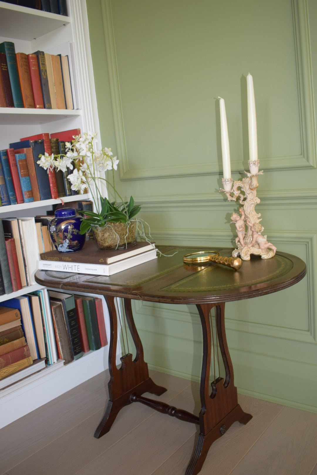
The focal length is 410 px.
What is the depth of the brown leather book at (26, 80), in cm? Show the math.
Opposite edges: (21, 52), (29, 108)
Physical size: about 25.1 cm
Size in the image = sqrt((29 - 21)^2 + (108 - 52)^2) = 57 px
Depth = focal length * physical size / size in the image = 410 * 25.1 / 57 = 180.5 cm
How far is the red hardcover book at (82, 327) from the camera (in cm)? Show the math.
Opposite edges: (77, 296), (86, 352)
Physical size: about 29.6 cm
Size in the image = sqrt((86 - 77)^2 + (352 - 296)^2) = 57 px
Depth = focal length * physical size / size in the image = 410 * 29.6 / 57 = 212.9 cm
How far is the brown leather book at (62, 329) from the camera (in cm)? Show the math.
Opposite edges: (54, 301), (66, 363)
Physical size: about 31.4 cm
Size in the image = sqrt((66 - 54)^2 + (363 - 301)^2) = 63 px
Depth = focal length * physical size / size in the image = 410 * 31.4 / 63 = 204.3 cm
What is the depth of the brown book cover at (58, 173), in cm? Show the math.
Opposite edges: (53, 138), (62, 197)
Physical size: about 28.5 cm
Size in the image = sqrt((62 - 53)^2 + (197 - 138)^2) = 60 px
Depth = focal length * physical size / size in the image = 410 * 28.5 / 60 = 194.8 cm
